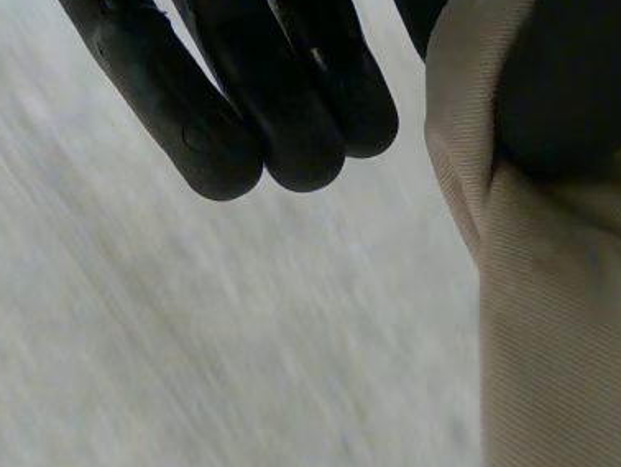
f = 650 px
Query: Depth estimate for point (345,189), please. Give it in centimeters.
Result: 75.7cm.
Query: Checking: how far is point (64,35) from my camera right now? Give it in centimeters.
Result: 67.9cm.
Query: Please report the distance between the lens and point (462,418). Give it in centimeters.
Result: 74.4cm.
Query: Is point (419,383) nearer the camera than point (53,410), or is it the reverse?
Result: Point (53,410).
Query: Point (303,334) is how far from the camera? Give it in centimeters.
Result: 70.6cm.
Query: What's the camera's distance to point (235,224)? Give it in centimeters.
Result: 70.6cm.
